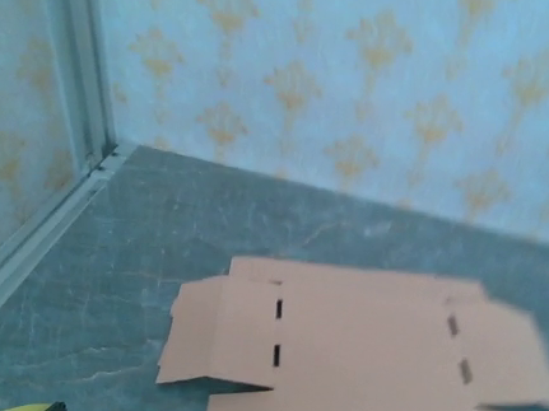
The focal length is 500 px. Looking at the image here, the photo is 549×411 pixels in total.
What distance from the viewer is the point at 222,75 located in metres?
0.521

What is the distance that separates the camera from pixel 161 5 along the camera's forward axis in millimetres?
497

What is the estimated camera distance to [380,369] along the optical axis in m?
0.375

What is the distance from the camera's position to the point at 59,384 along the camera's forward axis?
0.344 metres

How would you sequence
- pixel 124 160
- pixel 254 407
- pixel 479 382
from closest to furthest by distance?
pixel 254 407
pixel 479 382
pixel 124 160

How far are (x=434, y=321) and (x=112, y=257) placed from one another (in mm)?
284

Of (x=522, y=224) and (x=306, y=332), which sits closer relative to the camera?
(x=306, y=332)

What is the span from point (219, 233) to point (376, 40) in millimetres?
228

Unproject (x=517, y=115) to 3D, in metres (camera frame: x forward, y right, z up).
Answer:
(0.458, 0.227, 0.084)

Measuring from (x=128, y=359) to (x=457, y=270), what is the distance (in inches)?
12.10

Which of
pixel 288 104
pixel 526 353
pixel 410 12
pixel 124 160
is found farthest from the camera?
pixel 124 160

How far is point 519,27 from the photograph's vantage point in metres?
0.417

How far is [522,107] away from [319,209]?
21.6cm

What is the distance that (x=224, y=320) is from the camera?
0.381 metres

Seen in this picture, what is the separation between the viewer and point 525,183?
0.494 metres

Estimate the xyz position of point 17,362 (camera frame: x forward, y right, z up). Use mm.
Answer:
(355, -180, -110)

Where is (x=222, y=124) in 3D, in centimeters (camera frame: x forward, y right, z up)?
(55.3, -5.5, 8.7)

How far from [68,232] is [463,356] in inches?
14.12

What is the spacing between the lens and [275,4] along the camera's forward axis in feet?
1.529

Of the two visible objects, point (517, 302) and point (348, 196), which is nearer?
point (517, 302)

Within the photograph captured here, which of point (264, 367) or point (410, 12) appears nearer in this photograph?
point (264, 367)

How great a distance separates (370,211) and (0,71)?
0.361 metres

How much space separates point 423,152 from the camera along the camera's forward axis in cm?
50.6
